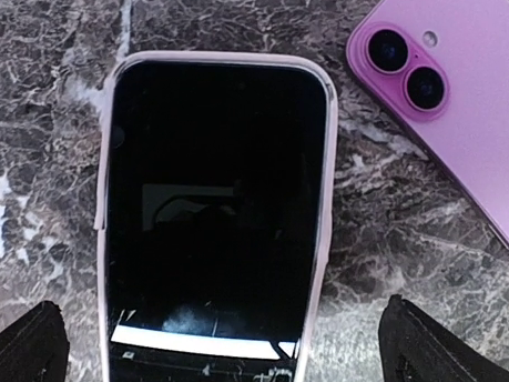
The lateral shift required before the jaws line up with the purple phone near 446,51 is 0.08 m right.
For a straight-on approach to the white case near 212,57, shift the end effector 0.00 m left and 0.06 m up.
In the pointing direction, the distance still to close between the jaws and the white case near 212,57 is 0.06 m.
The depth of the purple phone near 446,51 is 0.12 m.
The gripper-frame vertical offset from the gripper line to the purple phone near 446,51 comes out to 0.06 m up.
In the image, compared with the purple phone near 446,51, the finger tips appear lower.
